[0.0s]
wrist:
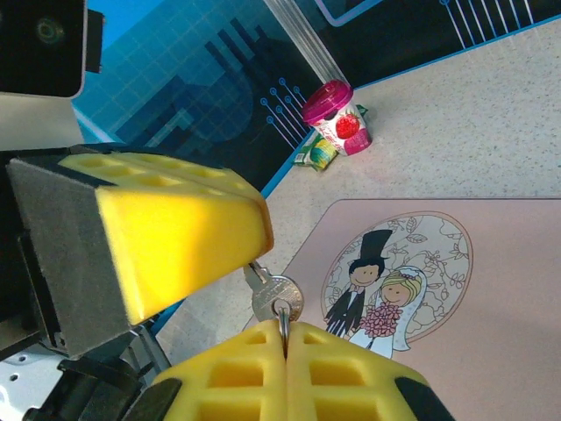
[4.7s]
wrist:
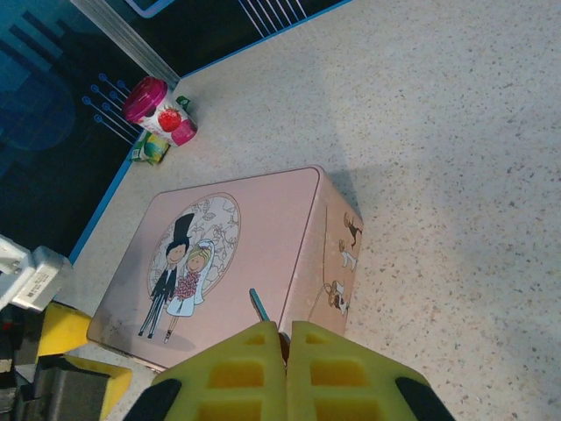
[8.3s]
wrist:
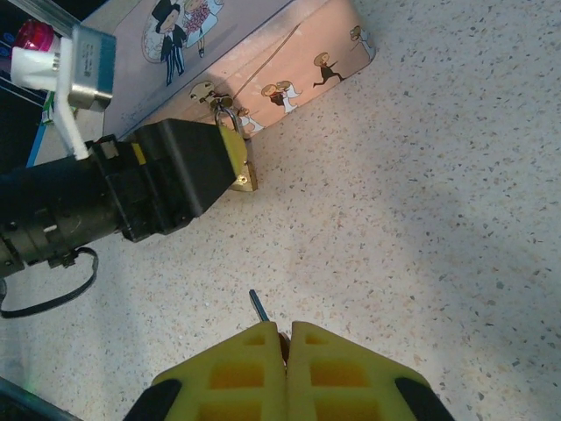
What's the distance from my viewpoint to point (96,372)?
The estimated depth of point (96,372) from the camera is 14.1 inches.

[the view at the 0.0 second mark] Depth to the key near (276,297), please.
The range from the camera to the key near (276,297) is 3.6 inches.

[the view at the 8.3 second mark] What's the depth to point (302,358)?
Point (302,358) appears at a camera distance of 2.8 inches.

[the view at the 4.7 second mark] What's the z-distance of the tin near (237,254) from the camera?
The depth of the tin near (237,254) is 10.8 inches.

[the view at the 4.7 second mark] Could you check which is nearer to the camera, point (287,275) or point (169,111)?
Comparing point (287,275) with point (169,111), the nearer to the camera is point (287,275).

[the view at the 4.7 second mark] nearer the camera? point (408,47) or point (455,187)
Weighing point (408,47) against point (455,187) for camera distance, the nearer is point (455,187).

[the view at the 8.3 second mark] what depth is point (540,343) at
Seen from the camera, point (540,343) lies at a depth of 6.5 inches.

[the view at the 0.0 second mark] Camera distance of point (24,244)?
The depth at point (24,244) is 4.1 inches.

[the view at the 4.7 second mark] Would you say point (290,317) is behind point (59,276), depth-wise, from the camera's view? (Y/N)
N.

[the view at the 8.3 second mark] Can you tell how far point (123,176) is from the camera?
Point (123,176) lies at roughly 7.7 inches from the camera.

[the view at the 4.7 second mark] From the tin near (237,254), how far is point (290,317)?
distance from the tin near (237,254) to point (290,317) is roughly 3.0 inches

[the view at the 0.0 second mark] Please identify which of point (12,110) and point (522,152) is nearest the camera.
Looking at point (12,110) and point (522,152), what sits nearer the lens is point (12,110).

